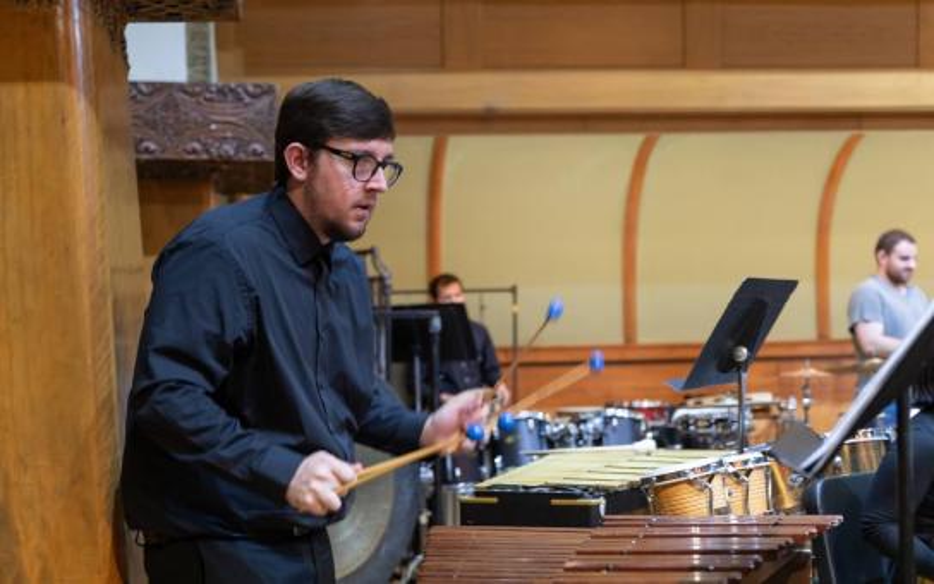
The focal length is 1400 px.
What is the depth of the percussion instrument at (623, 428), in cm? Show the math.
Edge pixels: (602, 426), (645, 426)
True span: about 21.9 cm
Span in pixels = 645 - 602 = 43 px
Distance from the camera = focal length * true span / span in pixels = 1400 * 21.9 / 43 = 713.0 cm
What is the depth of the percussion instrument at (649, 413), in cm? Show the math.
Edge pixels: (624, 403), (672, 407)
True span: about 26.9 cm
Span in pixels = sqrt((672 - 624)^2 + (407 - 403)^2) = 48 px
Distance from the camera = focal length * true span / span in pixels = 1400 * 26.9 / 48 = 784.6 cm
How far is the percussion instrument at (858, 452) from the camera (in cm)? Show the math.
Edge pixels: (825, 474), (892, 431)
True span: about 26.7 cm
Span in pixels = sqrt((892 - 825)^2 + (474 - 431)^2) = 80 px
Distance from the camera = focal length * true span / span in pixels = 1400 * 26.7 / 80 = 467.2 cm
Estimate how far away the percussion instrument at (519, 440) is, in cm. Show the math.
Edge pixels: (523, 412), (522, 464)
True span: about 26.9 cm
Span in pixels = sqrt((523 - 522)^2 + (464 - 412)^2) = 52 px
Distance from the camera = focal length * true span / span in pixels = 1400 * 26.9 / 52 = 724.2 cm
